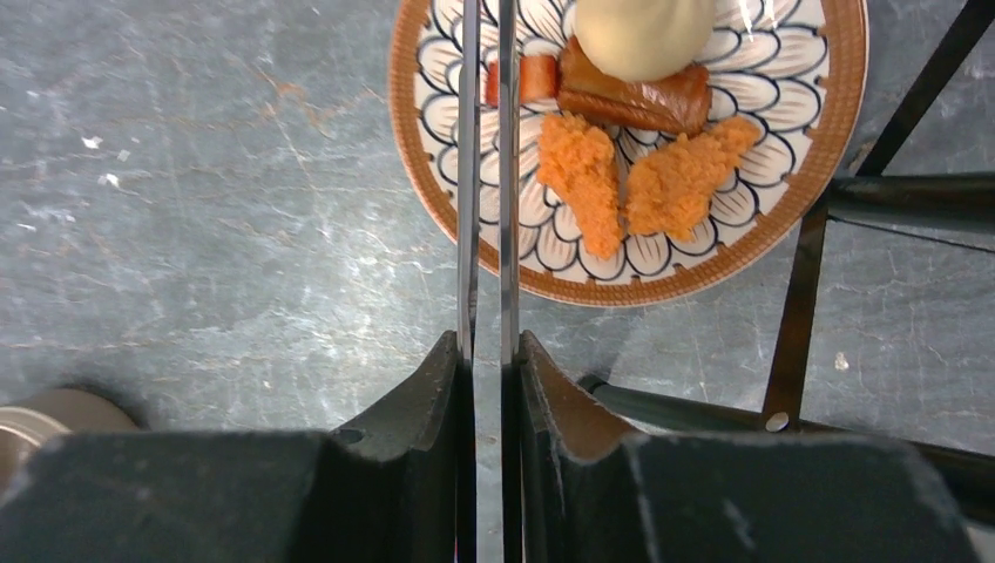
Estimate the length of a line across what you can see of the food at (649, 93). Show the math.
Physical size ≈ 6.8 cm
Edges: (561, 73), (709, 108)
Size in pixels = √((709 - 561)² + (108 - 73)²) = 152 px
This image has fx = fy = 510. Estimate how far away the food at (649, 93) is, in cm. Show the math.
Distance = focal length × physical size / size in pixels = 510 × 6.8 / 152 = 22.8 cm
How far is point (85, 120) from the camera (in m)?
0.307
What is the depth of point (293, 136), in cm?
28.9
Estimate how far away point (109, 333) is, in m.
0.333
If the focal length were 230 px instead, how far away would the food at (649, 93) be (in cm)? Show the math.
Distance = focal length × physical size / size in pixels = 230 × 6.8 / 152 = 10.3 cm
